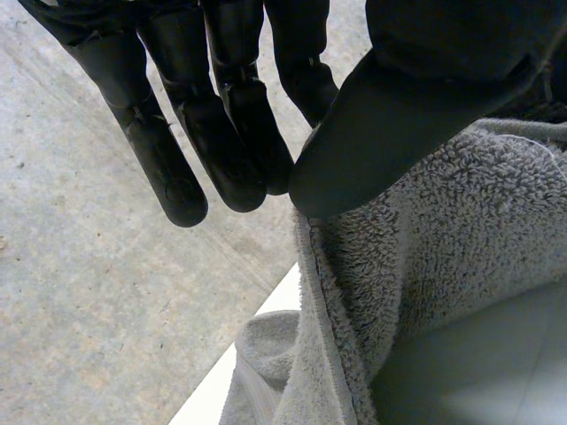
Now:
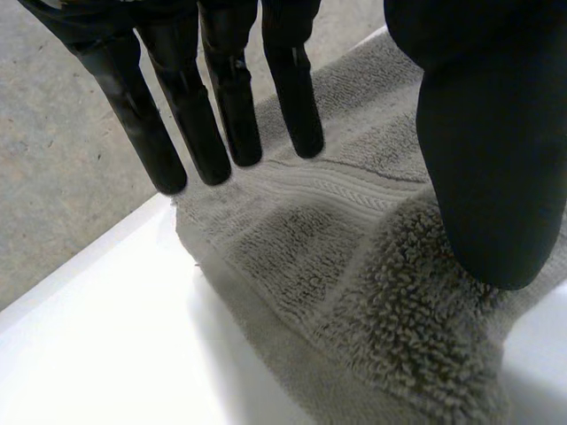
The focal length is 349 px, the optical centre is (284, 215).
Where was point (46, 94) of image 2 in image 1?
[115, 306]
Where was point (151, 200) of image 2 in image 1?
[210, 372]
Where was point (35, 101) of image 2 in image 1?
[107, 315]
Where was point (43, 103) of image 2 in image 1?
[113, 314]
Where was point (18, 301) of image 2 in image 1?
out of view
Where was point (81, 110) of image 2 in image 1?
[143, 310]
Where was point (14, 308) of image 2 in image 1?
out of view
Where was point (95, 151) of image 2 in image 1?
[157, 342]
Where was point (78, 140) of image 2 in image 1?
[143, 337]
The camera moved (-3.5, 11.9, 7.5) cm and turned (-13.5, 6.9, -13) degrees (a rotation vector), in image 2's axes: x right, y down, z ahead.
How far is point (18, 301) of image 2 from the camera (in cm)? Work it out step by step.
Match in image 1: out of view, so can't triangulate
Depth by eye ~ 49.6 cm
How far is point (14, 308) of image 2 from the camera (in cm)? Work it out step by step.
Match in image 1: out of view, so can't triangulate
Depth by eye ~ 48.2 cm
